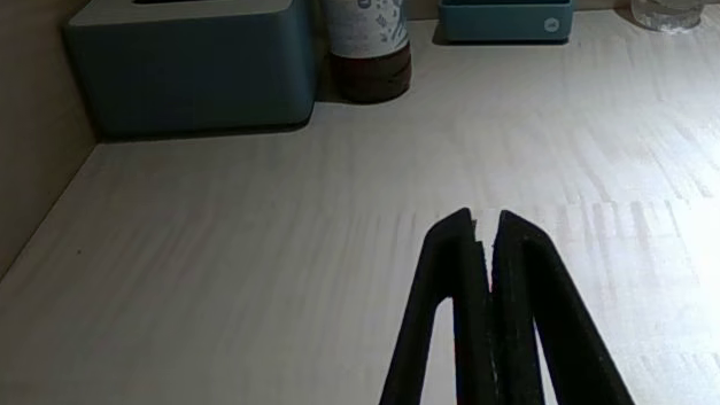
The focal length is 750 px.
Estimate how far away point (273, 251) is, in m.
0.443
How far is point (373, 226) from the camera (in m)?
0.457
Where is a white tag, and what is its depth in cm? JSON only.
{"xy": [362, 13], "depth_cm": 53.9}
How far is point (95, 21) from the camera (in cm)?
51.3
